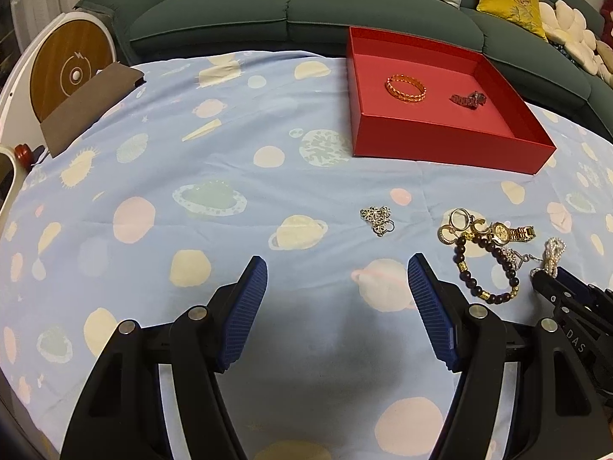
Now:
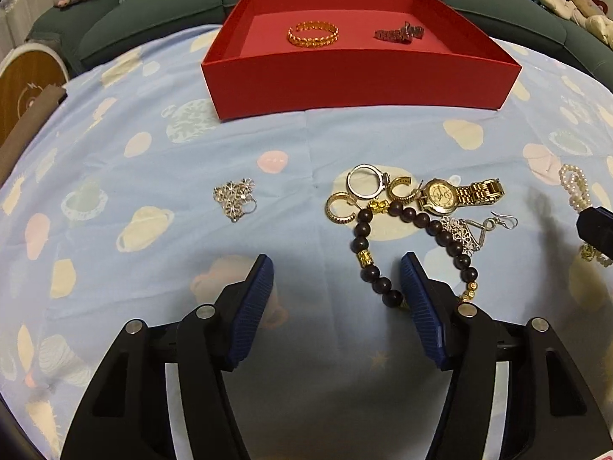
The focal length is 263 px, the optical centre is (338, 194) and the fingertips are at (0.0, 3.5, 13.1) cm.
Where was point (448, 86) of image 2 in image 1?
[508, 158]
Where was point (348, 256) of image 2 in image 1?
[452, 265]
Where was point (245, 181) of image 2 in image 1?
[384, 208]
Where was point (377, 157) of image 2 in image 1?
[465, 203]
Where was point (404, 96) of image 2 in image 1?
[480, 161]
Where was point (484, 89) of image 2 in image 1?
[528, 161]
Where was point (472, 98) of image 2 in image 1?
[519, 166]
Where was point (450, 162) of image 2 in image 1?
[505, 211]
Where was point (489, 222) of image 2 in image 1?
[525, 256]
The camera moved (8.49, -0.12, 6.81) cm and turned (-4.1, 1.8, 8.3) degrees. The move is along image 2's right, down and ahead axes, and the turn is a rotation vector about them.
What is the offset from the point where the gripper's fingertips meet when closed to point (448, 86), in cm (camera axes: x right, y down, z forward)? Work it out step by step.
Match in image 1: (508, 158)
Lens distortion: too large to triangulate
Depth ≈ 17.1 cm
Right of the camera ≈ 8.2 cm
Down from the camera ≈ -8.0 cm
Offset = (right, down, depth) - fingertips = (8.2, -8.0, 17.1) - (0.0, 3.5, 13.1) = (8.2, -11.5, 4.0) cm
Is that point where the fingertips would close? no
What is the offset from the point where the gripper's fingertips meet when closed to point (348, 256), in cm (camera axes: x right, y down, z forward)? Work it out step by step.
Match in image 1: (452, 265)
Lens distortion: too large to triangulate
Depth ≈ 12.5 cm
Right of the camera = (x - centre x) × depth / focal length = (348 - 338) × 12.5 / 263 = 0.5 cm
Down from the camera = (y - centre y) × depth / focal length = (256 - 194) × 12.5 / 263 = 2.9 cm
Offset = (right, down, depth) - fingertips = (0.5, 2.9, 12.5) - (0.0, 3.5, 13.1) = (0.5, -0.6, -0.6) cm
Is that point where the fingertips would close? yes
